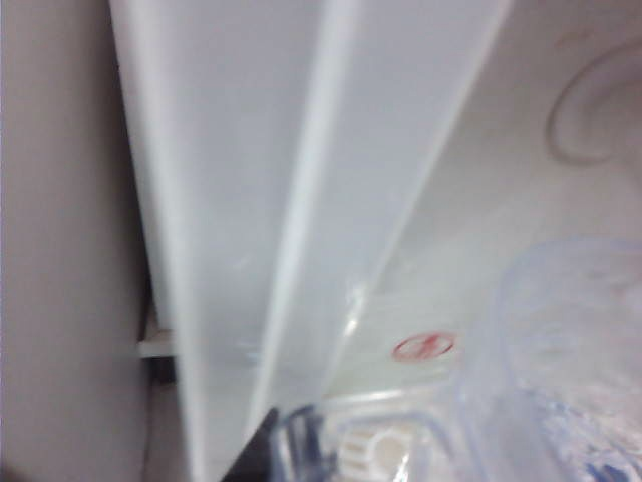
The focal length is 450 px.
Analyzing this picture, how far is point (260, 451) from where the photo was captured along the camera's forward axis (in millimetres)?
81

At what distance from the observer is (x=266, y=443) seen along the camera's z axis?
0.08m

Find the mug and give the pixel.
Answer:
(563, 371)
